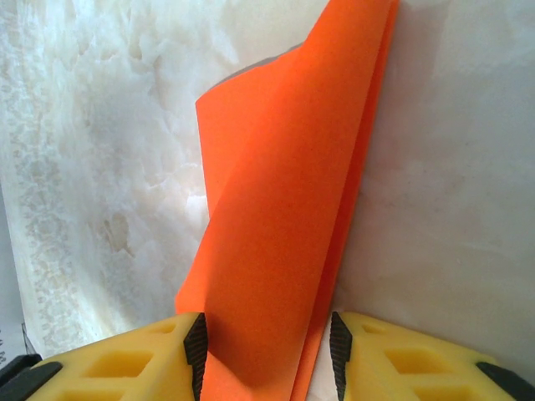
range to the orange-red paper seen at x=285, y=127: 8.2 centimeters
the orange-red paper in-plane gripper correction: Right by 0.4 centimeters / up by 5.4 centimeters
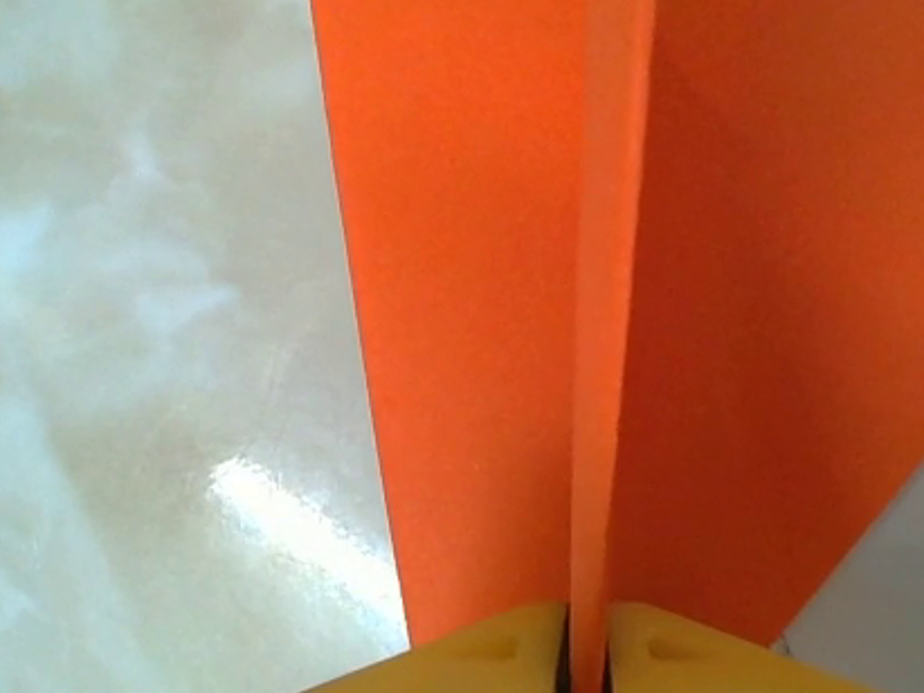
range to the bright orange-red paper sheet seen at x=734, y=75: 9.4 centimeters
the bright orange-red paper sheet seen at x=734, y=75 in-plane gripper correction: Right by 1.5 centimeters / up by 5.4 centimeters
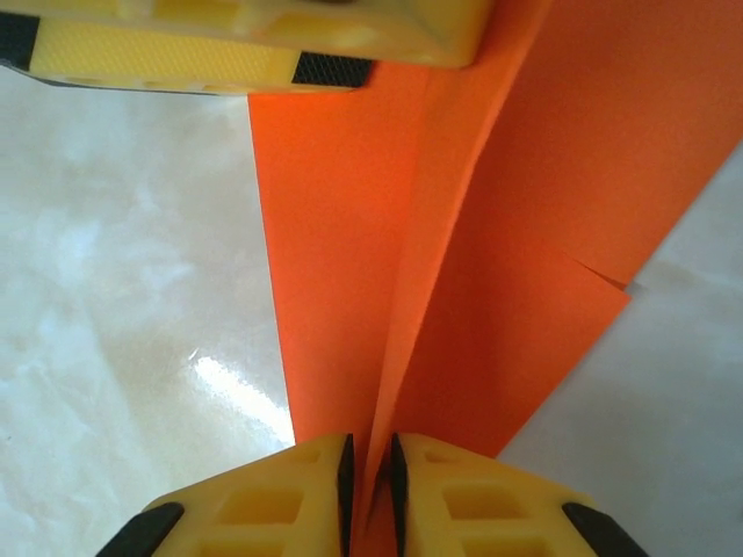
range to the bright orange-red paper sheet seen at x=453, y=214: 8.8 centimeters
the bright orange-red paper sheet seen at x=453, y=214 in-plane gripper correction: Right by 1.5 centimeters / up by 4.6 centimeters
